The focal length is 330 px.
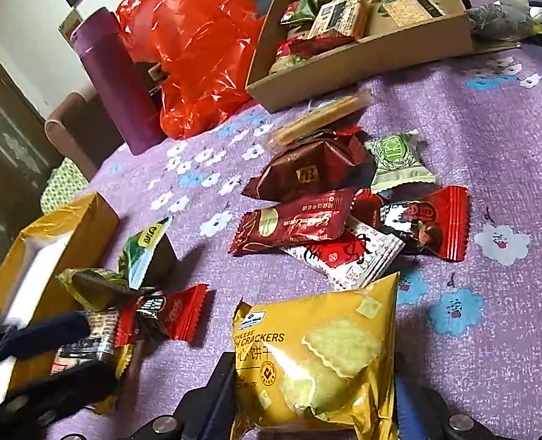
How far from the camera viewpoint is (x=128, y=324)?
18.4 cm

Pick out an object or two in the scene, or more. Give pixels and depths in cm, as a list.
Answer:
- red-and-black wrapper (138, 324): 18.4 cm
- yellow cracker packet (329, 356): 9.0 cm
- yellow box (30, 248): 40.8 cm

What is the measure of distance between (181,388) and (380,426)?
0.365 feet

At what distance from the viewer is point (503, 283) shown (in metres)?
0.111

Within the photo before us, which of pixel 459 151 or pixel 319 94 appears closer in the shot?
pixel 459 151

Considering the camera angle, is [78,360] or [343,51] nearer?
[78,360]

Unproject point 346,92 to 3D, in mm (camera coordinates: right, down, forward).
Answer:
(61, -111, 268)

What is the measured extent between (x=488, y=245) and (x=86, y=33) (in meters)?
0.475

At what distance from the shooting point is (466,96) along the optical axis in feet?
0.646

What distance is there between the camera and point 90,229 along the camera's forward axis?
0.293 meters

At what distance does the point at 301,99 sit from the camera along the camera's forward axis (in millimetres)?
289

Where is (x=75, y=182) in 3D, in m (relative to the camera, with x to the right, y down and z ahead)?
(-1.133, -0.257, 1.695)

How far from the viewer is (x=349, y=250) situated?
14.5 centimetres

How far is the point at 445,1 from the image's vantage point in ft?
0.742

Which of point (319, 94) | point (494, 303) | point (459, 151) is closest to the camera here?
point (494, 303)

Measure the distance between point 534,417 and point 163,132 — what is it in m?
0.477

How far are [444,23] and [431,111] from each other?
0.078 metres

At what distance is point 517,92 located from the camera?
179 mm
